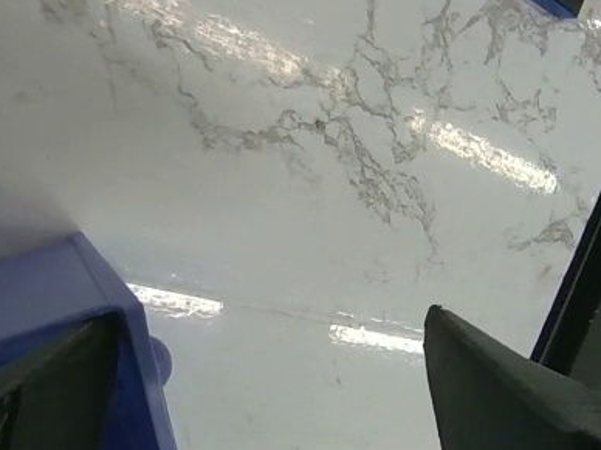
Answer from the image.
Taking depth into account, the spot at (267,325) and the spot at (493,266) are 126 mm apart.
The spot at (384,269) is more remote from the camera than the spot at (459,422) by 150 mm.
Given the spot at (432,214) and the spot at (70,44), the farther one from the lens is the spot at (432,214).
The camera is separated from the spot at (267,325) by 247 mm.
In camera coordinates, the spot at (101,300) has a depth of 140 mm.
